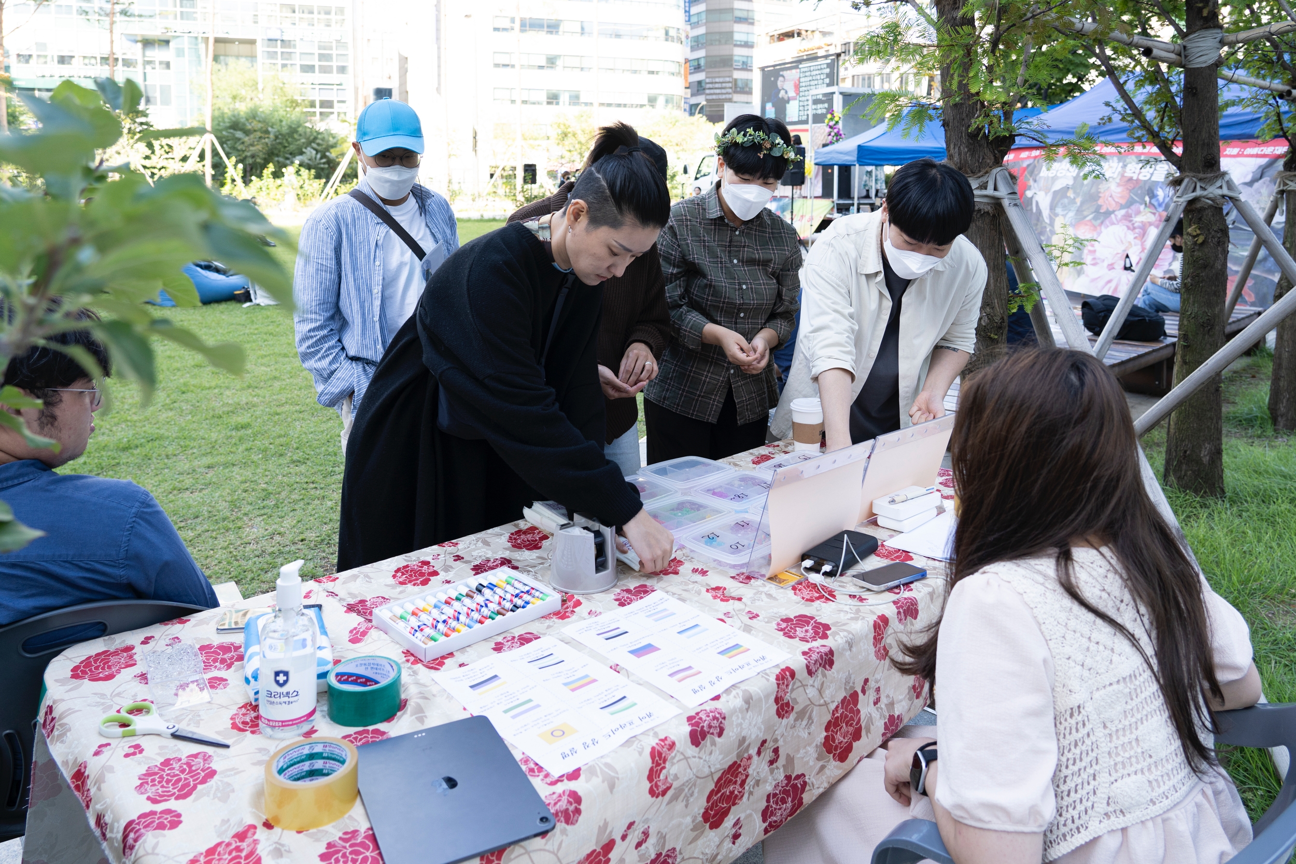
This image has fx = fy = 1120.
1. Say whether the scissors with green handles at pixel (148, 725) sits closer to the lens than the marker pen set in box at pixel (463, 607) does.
Yep
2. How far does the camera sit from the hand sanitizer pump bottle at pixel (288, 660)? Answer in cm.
130.5
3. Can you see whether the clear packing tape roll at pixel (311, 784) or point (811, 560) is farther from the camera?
point (811, 560)
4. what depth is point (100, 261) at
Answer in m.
0.668
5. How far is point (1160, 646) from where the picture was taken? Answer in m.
1.259
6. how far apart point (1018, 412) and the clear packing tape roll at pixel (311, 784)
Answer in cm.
87.7
